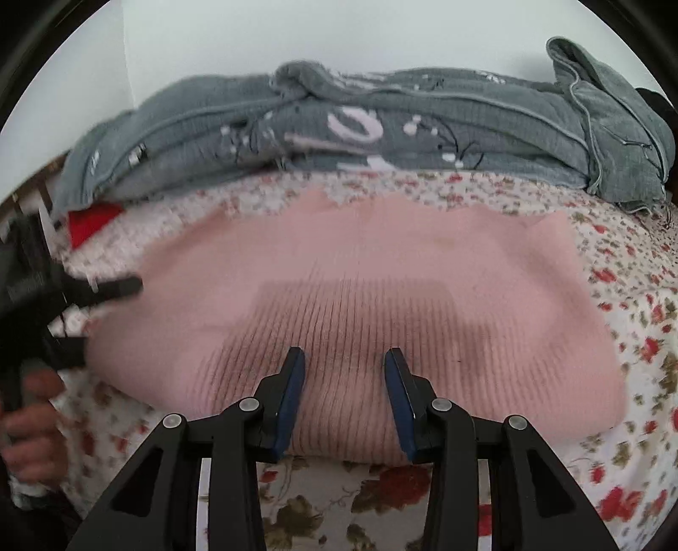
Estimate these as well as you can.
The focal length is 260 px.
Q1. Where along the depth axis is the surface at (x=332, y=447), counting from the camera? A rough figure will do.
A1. ~9 centimetres

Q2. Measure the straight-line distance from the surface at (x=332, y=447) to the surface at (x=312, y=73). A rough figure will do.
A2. ~56 centimetres

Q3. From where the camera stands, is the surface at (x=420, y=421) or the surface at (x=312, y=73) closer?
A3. the surface at (x=420, y=421)

